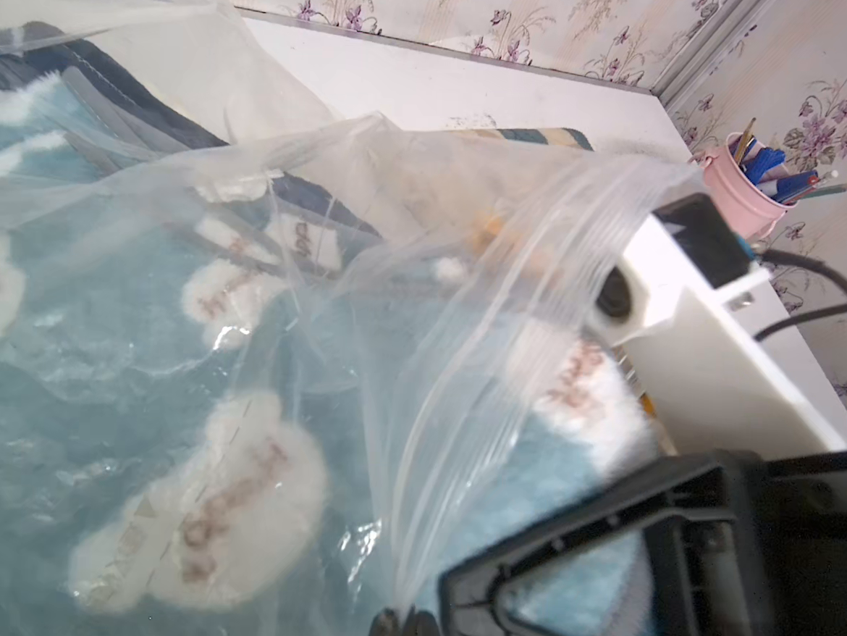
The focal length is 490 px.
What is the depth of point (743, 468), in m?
0.12
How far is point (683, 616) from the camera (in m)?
0.12
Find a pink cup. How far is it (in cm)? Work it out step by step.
Position in the image: (750, 212)
Edges: (714, 149), (769, 233)
Apparent span = √((769 − 714)² + (233 − 149)²) = 100 px
Real span ≈ 10.3 cm
Depth = focal length × real span ÷ apparent span = 490 × 10.3 ÷ 100 = 50.5 cm
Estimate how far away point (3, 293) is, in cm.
14.6
